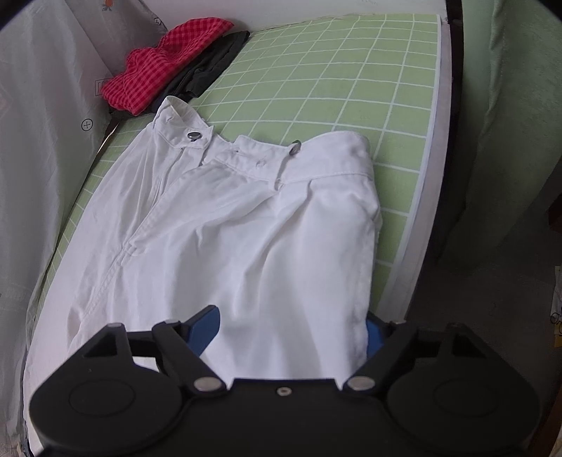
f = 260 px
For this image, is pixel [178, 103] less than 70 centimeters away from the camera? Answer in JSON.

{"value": true}

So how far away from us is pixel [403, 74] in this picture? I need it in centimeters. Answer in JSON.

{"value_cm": 21.8}

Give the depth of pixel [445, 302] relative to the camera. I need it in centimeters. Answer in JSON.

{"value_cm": 73.1}

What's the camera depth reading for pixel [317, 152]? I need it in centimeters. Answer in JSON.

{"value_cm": 18.7}

